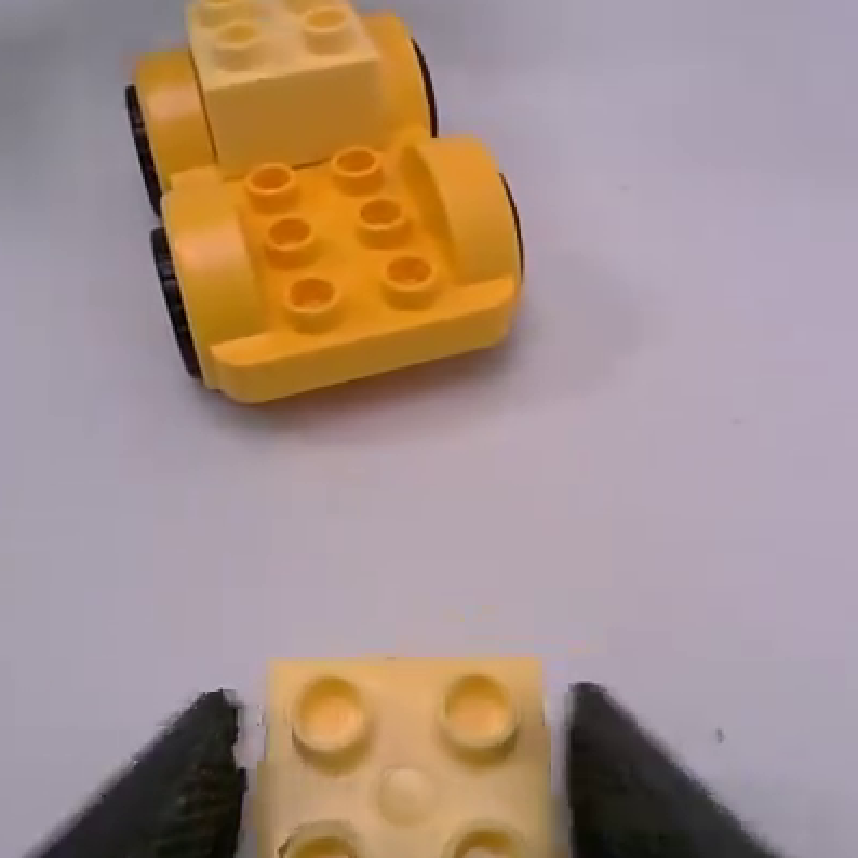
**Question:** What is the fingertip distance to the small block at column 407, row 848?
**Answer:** Approximately 0.5 inches.

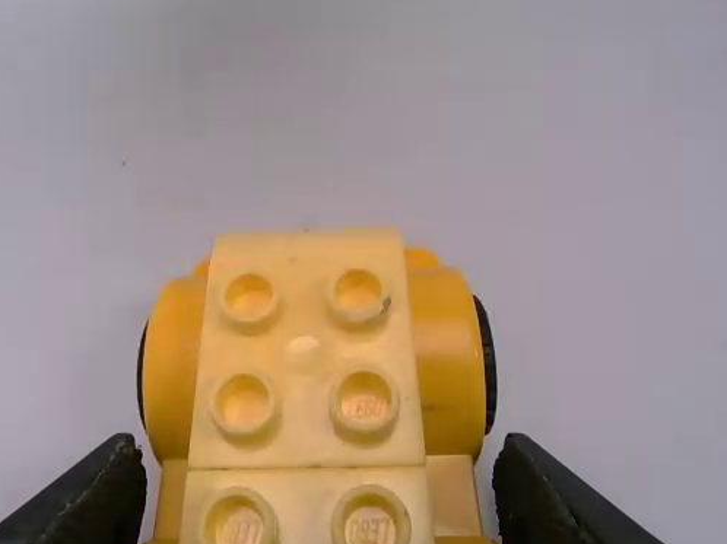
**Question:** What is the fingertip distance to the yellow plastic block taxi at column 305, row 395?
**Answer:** Approximately 1.0 inches.

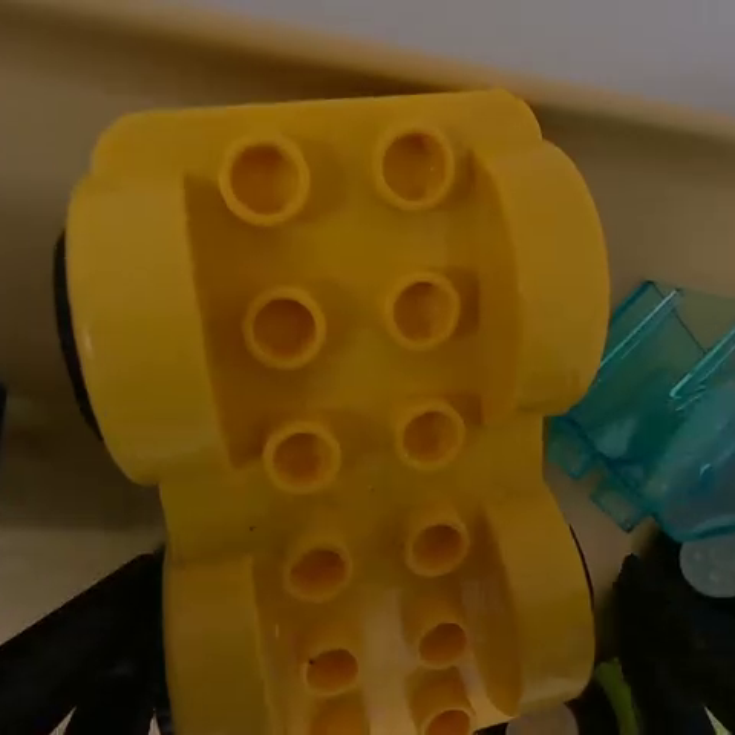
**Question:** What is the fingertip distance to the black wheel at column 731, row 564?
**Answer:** Approximately 2.3 inches.

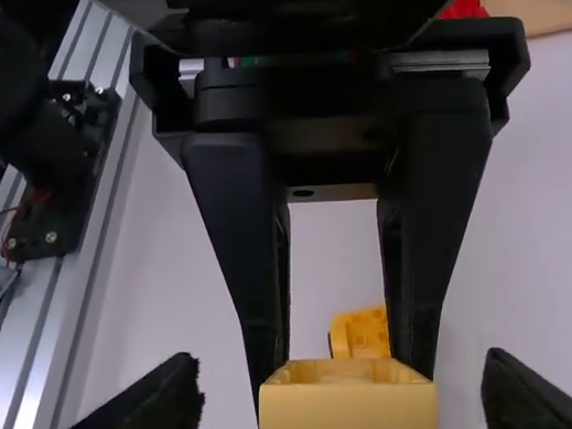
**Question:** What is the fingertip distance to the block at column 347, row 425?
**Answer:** Approximately 0.7 inches.

